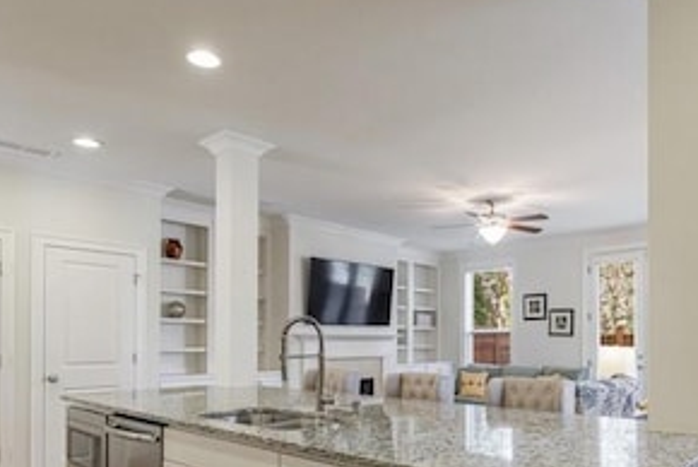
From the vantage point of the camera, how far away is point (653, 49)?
6.71 feet

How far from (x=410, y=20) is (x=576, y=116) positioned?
5.04ft

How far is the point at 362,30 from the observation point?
2888 millimetres

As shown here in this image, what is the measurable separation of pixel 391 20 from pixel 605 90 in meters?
1.37

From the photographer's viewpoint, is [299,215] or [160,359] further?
[299,215]

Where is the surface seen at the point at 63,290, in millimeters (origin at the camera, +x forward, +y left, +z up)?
(5281, 2295, -543)

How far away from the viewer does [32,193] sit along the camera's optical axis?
209 inches

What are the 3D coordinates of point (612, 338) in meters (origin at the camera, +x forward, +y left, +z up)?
(7.08, -3.47, -1.38)

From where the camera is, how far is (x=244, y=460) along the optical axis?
2.09 m

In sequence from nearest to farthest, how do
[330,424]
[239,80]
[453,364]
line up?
[330,424]
[239,80]
[453,364]

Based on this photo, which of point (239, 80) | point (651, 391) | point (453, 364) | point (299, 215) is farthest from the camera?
point (453, 364)

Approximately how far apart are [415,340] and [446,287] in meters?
0.99

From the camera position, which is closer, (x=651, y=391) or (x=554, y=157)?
(x=651, y=391)

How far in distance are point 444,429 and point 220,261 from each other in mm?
2521

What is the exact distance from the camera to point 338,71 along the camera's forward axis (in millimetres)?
3312

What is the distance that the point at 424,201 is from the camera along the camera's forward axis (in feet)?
20.1

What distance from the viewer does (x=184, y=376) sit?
628 cm

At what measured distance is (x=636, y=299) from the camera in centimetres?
693

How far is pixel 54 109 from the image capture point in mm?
4097

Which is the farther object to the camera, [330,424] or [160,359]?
[160,359]

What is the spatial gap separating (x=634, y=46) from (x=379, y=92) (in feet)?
4.56

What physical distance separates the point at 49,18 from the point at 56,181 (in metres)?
2.73

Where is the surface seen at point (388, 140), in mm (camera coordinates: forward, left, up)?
(4348, -337, 615)
